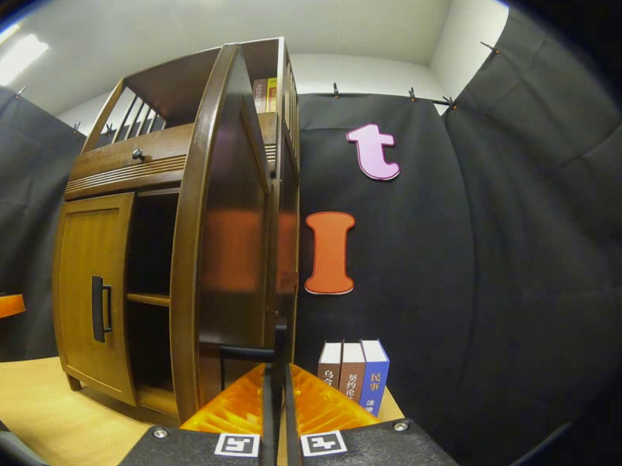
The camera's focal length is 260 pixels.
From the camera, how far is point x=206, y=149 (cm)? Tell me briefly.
Looks like 9.3 cm.
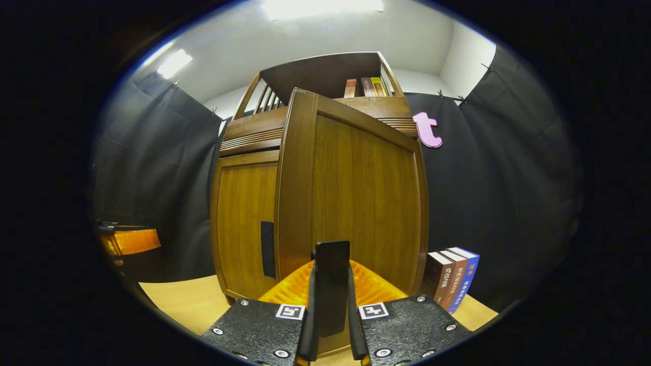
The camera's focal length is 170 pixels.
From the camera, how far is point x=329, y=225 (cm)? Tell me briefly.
Looks like 18.6 cm.
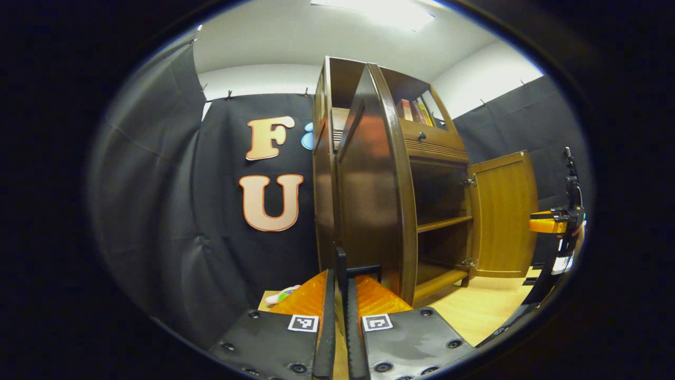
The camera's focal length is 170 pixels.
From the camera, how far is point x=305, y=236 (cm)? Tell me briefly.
Looks like 80.8 cm.
